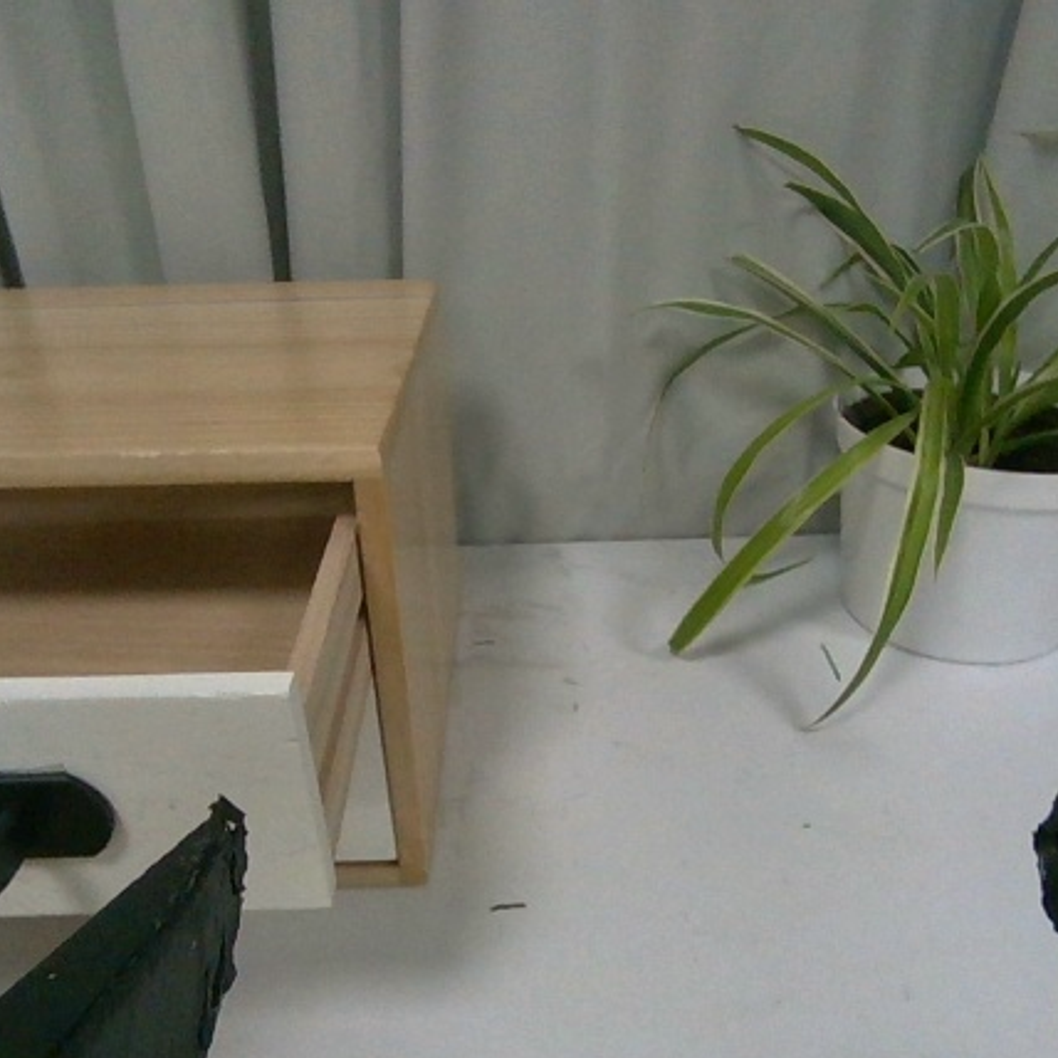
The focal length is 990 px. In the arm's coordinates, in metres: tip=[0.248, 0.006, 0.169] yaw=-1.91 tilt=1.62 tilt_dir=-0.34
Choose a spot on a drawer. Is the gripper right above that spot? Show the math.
Drawer: at (159, 643)
Going straight down, the gripper lands: below the picture
Gap right in the picture ≈ -0.151 m
Gap up in the picture ≈ 0.247 m
Picture right, in the arm's axes = (cos(yaw), sin(yaw)) = (cos(-1.91), sin(-1.91)) = (-0.333, -0.943)
Picture up, in the arm's axes = (-sin(yaw), cos(yaw)) = (0.943, -0.333)
Move = gap right · picture right + gap up · picture up = -0.151 · (-0.333, -0.943) + 0.247 · (0.943, -0.333) = (0.283, 0.060) m
Target = tip + move = (0.248, 0.006) + (0.283, 0.060) = (0.531, 0.066) m
Distance to move = √(0.283² + 0.060²) = 0.289 m
Lined up (within 0.02 m)? 0.289 ≥ 0.02, so no
